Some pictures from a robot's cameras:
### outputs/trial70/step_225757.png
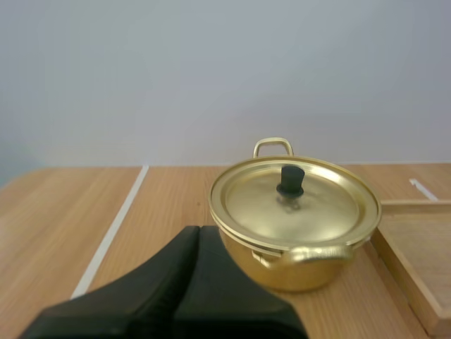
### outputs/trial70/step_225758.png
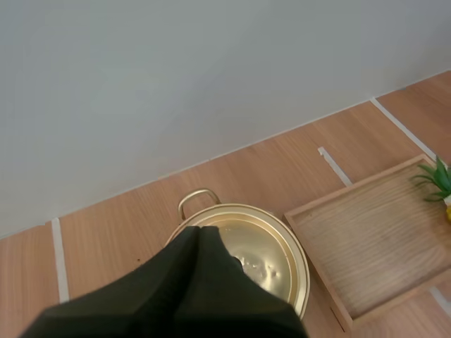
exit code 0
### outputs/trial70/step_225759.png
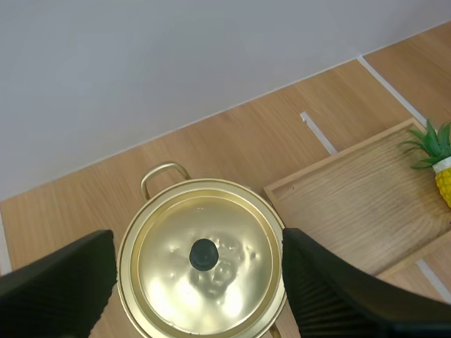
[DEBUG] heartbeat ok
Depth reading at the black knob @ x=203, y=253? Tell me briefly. Close to 26.7 centimeters.
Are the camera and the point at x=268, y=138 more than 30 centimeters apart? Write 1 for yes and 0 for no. 1
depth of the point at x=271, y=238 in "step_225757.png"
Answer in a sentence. Its depth is about 23.2 centimeters.
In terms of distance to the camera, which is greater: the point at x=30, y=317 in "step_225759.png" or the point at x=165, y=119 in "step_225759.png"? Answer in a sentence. The point at x=165, y=119 in "step_225759.png", it's more distant.
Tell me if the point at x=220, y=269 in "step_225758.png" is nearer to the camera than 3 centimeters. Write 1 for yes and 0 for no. 0
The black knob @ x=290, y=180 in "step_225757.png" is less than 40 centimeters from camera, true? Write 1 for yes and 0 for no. 1
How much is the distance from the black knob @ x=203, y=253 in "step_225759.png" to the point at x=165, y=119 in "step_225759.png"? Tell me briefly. Around 21.7 centimeters, point to point.
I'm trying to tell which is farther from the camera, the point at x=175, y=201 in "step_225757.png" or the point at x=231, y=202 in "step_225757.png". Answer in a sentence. The point at x=175, y=201 in "step_225757.png", it's more distant.
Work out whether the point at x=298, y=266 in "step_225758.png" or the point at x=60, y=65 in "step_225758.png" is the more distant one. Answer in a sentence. That would be the point at x=298, y=266 in "step_225758.png".
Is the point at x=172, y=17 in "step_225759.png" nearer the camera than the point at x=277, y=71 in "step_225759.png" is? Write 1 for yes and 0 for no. 1
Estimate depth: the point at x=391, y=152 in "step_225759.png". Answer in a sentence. It's 42.3 centimeters away.
